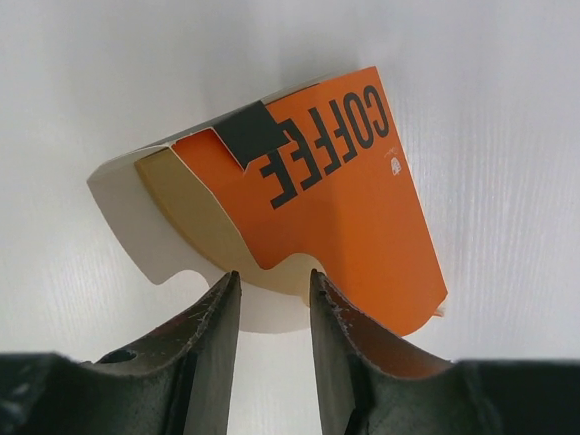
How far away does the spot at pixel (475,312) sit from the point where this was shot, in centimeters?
roughly 25.1 cm
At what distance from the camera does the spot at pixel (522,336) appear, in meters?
roughly 0.255 m
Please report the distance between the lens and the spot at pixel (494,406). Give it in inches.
roughly 1.2 in
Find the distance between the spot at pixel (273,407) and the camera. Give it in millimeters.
roughly 273 mm
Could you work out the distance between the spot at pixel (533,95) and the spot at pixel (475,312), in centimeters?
roughly 13.4 cm
